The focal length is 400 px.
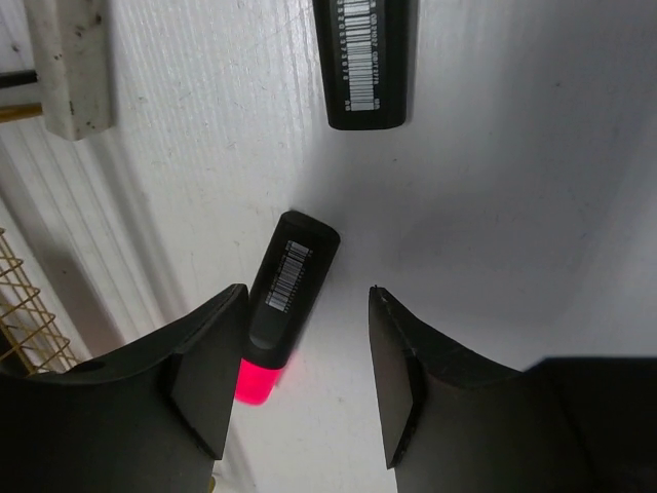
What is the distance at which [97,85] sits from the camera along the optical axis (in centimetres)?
14.1

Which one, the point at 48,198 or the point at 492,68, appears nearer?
the point at 492,68

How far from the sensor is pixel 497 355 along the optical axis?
16.4 cm

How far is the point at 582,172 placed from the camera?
0.394 ft

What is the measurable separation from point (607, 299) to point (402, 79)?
104 millimetres

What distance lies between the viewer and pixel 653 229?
123 mm

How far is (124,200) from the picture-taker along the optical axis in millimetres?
173

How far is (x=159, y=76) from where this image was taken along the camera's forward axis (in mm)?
140

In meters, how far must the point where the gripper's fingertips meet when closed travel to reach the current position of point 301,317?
0.019

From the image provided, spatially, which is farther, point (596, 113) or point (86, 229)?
point (86, 229)

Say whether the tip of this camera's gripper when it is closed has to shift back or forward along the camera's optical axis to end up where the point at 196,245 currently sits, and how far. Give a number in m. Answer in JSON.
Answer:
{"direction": "forward", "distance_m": 0.026}

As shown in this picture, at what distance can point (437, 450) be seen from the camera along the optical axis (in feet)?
0.211

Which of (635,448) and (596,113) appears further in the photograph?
(596,113)

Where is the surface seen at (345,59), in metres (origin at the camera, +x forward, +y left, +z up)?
(0.109, -0.007, 0.052)

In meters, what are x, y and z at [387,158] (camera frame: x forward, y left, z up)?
(0.134, -0.022, 0.030)

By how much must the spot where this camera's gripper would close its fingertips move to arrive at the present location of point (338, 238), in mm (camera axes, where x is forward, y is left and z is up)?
(1, -12, 21)

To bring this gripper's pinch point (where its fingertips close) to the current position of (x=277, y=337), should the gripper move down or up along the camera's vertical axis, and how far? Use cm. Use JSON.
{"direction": "down", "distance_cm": 2.0}

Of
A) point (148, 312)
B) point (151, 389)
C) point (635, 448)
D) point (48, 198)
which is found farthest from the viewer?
point (148, 312)

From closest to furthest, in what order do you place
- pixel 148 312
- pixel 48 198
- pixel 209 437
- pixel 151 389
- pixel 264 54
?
pixel 151 389 < pixel 209 437 < pixel 264 54 < pixel 48 198 < pixel 148 312

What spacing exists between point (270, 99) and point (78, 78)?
2.55 inches

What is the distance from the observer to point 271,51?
126 millimetres

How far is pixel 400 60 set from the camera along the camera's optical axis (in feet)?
0.360

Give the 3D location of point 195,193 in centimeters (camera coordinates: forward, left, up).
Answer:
(16.2, 5.0, 2.3)

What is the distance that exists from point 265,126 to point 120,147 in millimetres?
64

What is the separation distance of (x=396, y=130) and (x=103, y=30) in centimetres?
10.5

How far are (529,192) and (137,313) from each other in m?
0.190

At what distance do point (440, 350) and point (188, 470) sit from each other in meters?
0.061
